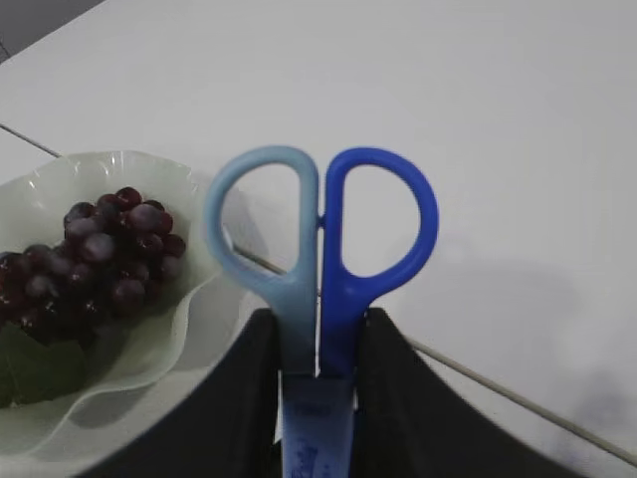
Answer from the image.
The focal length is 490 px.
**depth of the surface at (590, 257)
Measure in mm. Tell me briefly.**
In camera coordinates, the surface at (590, 257) has a depth of 323mm.

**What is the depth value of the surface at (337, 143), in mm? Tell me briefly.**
The surface at (337, 143) lies at roughly 430mm from the camera.

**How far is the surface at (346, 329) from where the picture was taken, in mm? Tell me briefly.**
The z-distance from the camera to the surface at (346, 329) is 112mm.

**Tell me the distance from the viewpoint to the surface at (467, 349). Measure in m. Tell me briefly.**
The range from the camera to the surface at (467, 349) is 0.293m.

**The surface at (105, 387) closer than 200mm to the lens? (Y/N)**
N.

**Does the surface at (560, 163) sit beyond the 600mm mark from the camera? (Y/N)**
N.

